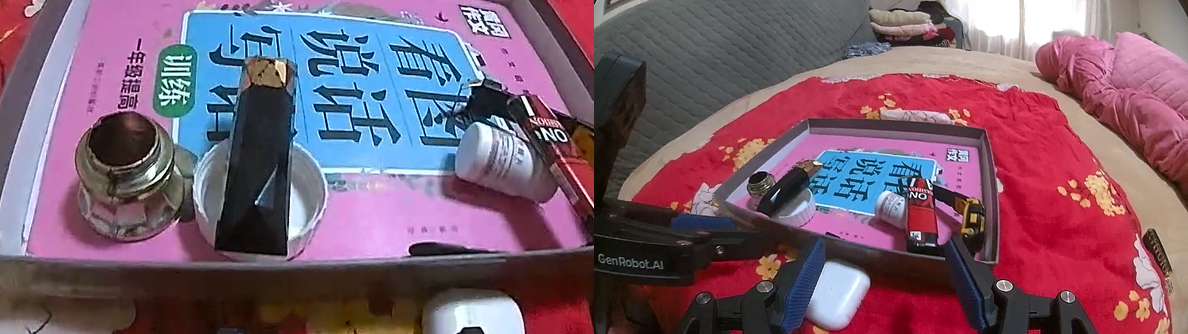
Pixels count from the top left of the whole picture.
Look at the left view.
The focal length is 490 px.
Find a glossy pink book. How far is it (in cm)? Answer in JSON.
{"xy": [136, 15], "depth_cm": 23.3}
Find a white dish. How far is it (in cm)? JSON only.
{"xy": [307, 206], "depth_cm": 18.3}
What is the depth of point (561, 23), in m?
0.29
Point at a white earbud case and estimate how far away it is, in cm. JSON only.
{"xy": [500, 316], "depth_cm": 18.5}
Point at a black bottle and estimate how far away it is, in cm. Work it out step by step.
Pixel: (256, 174)
Opposite edges: (230, 154), (291, 158)
Apparent span = √((291 − 230)² + (158 − 154)²) = 61 px
Actual span ≈ 2.0 cm
Distance = focal length × actual span ÷ apparent span = 490 × 2.0 ÷ 61 = 16.1 cm
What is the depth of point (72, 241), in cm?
16.2
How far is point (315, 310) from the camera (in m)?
0.18
